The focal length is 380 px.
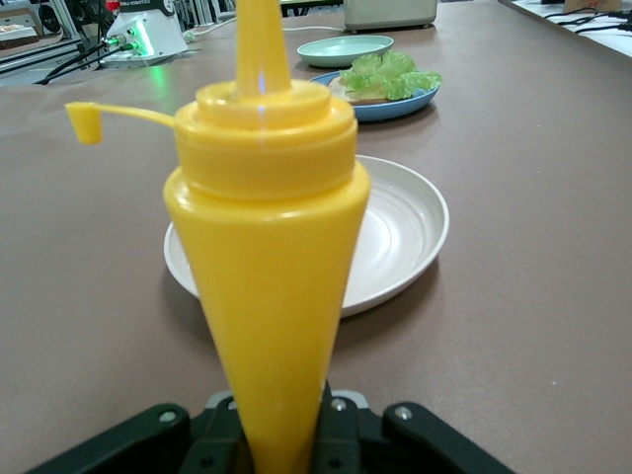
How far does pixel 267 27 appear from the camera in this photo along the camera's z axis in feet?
0.22

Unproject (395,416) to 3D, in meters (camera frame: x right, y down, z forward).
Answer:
(0.022, 0.051, 0.110)

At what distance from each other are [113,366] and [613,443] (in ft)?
0.80

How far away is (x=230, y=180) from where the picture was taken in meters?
0.07

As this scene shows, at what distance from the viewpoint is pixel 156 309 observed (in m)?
0.25

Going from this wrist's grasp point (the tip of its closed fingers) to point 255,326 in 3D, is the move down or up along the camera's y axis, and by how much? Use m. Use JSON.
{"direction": "up", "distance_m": 0.041}

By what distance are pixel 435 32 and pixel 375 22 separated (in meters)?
0.18

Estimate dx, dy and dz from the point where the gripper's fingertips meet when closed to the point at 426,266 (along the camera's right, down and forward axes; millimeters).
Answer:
(71, -44, 49)

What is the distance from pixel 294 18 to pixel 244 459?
65.16 inches

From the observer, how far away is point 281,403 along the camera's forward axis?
0.10m

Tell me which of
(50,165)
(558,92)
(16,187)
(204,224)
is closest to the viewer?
(204,224)

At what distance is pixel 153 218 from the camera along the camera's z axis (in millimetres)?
343

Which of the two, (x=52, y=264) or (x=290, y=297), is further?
(x=52, y=264)

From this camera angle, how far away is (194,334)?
22.7 cm

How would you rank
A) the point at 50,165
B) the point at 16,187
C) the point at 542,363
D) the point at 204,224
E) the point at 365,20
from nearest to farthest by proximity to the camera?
the point at 204,224 → the point at 542,363 → the point at 16,187 → the point at 50,165 → the point at 365,20

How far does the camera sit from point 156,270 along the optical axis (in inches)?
11.07

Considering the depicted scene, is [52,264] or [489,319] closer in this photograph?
[489,319]

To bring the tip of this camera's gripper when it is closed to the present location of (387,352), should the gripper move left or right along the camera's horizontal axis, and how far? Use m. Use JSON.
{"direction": "right", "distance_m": 0.047}

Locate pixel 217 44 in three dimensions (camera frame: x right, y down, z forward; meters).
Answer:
(-0.298, -0.574, 1.124)

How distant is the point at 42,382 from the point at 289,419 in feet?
0.60

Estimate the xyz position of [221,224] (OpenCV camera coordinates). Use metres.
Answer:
(-0.017, -0.002, 0.068)

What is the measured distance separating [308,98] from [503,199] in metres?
0.28

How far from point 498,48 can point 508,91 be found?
0.961ft

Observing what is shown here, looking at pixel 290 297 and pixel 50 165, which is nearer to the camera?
pixel 290 297

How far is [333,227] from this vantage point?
2.88 inches

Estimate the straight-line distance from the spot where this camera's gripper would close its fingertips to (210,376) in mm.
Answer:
61

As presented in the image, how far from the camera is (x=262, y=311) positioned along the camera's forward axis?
0.263 feet
